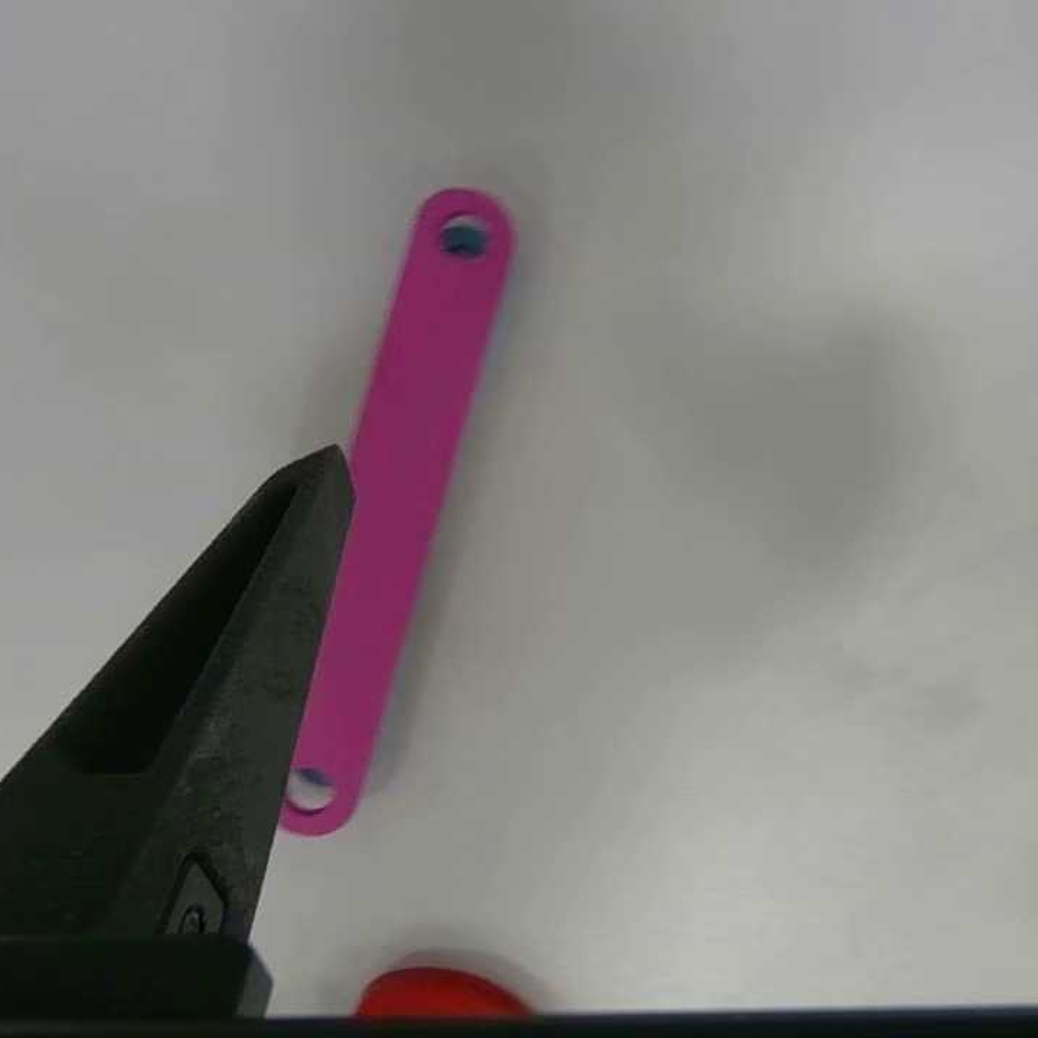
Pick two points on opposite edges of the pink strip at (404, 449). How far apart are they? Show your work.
Actual size ≈ 13.0 cm
Endpoints: (297, 833), (476, 192)
Apparent size = √((476 - 297)² + (833 - 192)²) = 666 px
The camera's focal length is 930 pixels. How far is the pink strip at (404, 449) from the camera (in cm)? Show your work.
Distance from the camera = focal length × actual size / apparent size = 930 × 13.0 / 666 = 18.2 cm
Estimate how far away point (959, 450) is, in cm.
20.3
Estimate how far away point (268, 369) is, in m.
0.19
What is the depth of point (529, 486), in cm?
19.6
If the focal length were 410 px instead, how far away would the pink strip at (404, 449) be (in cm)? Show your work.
Distance from the camera = focal length × actual size / apparent size = 410 × 13.0 / 666 = 8.0 cm
